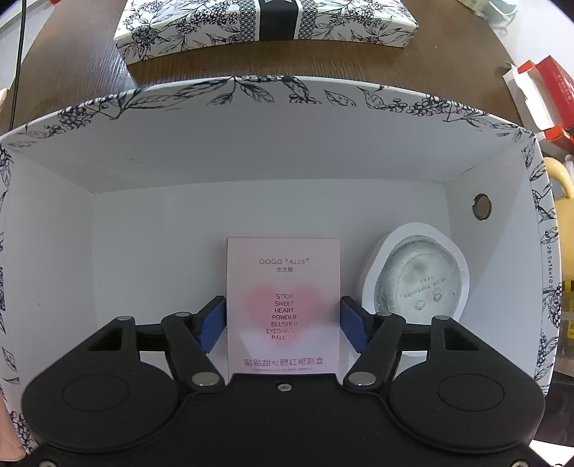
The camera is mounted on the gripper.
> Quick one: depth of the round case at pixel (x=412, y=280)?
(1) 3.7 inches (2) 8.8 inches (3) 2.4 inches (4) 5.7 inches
(4) 5.7 inches
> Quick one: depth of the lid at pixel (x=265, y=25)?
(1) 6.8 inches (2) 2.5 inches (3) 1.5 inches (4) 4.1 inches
(1) 6.8 inches
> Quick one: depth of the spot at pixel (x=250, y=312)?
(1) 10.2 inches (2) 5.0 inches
(2) 5.0 inches
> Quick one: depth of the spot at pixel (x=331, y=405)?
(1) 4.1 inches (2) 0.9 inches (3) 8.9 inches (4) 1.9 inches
(4) 1.9 inches
